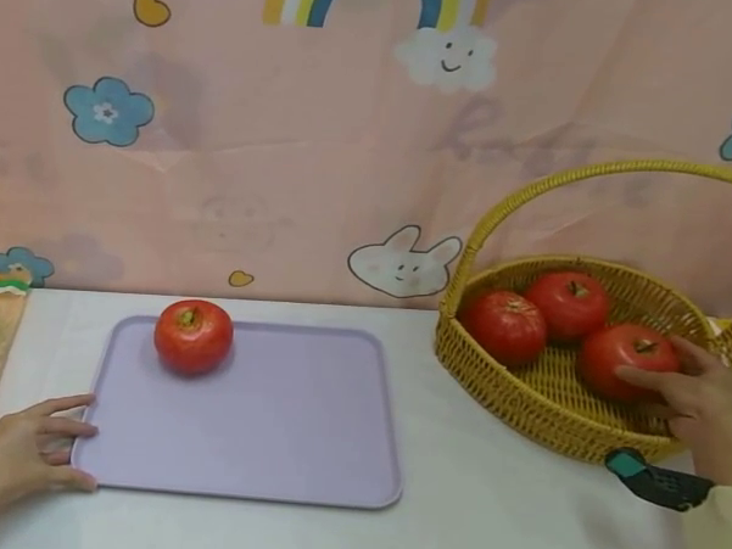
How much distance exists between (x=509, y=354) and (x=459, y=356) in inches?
1.87

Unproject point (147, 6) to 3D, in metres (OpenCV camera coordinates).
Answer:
(-0.178, -0.249, 0.454)

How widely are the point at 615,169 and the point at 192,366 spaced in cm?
41.9

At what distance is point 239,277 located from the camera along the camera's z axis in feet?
2.299

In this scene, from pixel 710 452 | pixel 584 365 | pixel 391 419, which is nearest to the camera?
pixel 710 452

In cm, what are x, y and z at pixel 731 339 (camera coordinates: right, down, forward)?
(32.7, 6.5, 64.9)

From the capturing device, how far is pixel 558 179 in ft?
1.705

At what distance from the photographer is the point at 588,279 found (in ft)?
2.319

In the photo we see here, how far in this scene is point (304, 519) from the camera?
524 mm

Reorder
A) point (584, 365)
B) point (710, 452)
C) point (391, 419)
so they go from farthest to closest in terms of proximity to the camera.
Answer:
point (584, 365)
point (391, 419)
point (710, 452)

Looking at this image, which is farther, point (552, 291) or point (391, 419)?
point (552, 291)

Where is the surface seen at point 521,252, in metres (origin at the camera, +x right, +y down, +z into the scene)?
(0.169, -0.029, 0.732)

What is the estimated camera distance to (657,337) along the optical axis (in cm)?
65.3

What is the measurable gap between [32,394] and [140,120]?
0.332 meters

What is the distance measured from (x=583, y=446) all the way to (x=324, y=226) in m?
0.332

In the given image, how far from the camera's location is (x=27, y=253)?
2.102ft

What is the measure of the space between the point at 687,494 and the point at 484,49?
40.2 cm

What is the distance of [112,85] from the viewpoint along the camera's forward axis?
0.499 metres

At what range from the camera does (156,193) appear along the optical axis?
0.594 m

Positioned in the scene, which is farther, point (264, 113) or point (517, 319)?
point (517, 319)

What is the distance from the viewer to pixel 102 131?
529mm

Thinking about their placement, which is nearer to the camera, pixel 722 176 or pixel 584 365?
pixel 722 176

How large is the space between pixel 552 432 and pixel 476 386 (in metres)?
0.078
